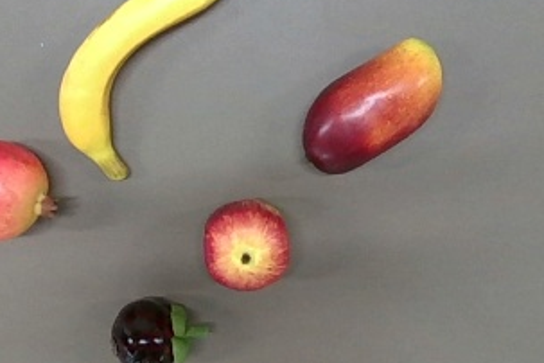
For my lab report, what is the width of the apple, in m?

0.065

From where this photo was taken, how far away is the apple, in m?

0.520

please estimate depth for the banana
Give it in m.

0.521

